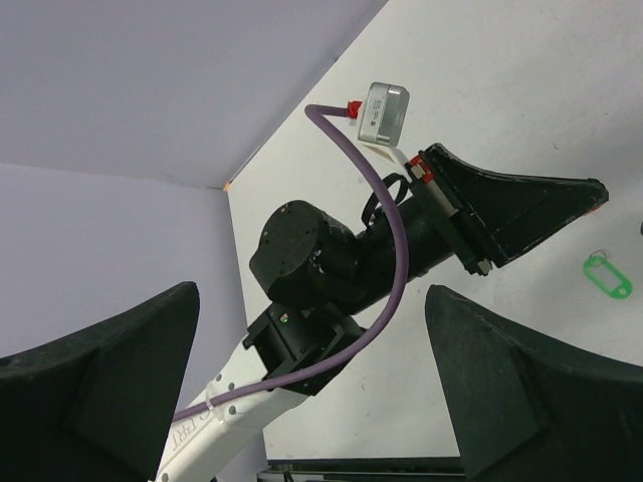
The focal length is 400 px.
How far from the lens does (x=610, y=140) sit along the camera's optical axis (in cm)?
39.7

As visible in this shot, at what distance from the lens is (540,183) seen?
26.7 centimetres

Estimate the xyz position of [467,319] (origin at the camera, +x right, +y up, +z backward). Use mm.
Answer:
(41, -22, -108)

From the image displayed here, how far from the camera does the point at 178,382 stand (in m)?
0.13

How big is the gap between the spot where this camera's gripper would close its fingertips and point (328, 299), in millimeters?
149

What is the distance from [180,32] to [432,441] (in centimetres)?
75.1

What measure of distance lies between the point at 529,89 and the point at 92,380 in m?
0.53

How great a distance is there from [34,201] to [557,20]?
990mm

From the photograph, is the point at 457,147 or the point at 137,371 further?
the point at 457,147

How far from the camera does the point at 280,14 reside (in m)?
0.68

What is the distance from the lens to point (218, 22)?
0.66 meters

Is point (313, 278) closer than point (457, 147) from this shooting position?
Yes

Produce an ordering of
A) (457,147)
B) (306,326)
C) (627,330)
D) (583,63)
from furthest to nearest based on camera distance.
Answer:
(457,147)
(583,63)
(627,330)
(306,326)

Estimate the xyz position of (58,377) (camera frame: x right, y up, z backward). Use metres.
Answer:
(-0.045, -0.024, -0.067)

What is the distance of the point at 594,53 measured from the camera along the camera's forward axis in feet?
1.35

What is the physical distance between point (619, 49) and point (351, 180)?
1.331 feet

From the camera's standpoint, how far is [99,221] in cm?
91.4

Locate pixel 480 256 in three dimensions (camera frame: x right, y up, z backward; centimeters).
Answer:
(10.9, -1.1, -26.7)

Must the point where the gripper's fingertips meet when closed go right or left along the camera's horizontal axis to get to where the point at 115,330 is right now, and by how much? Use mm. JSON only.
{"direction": "left", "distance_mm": 46}

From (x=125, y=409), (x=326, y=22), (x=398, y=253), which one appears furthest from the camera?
(x=326, y=22)

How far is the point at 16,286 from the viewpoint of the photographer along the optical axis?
2.526ft

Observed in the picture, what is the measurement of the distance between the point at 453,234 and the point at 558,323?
25.2cm

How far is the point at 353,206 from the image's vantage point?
70.0cm

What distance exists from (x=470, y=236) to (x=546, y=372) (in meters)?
0.21

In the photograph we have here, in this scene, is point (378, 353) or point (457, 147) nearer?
point (457, 147)

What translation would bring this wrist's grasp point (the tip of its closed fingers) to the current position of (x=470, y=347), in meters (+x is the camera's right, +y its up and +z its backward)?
(0.044, -0.010, 0.043)

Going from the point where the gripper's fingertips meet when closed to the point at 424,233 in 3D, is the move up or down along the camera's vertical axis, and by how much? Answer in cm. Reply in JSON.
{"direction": "up", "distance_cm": 2.3}
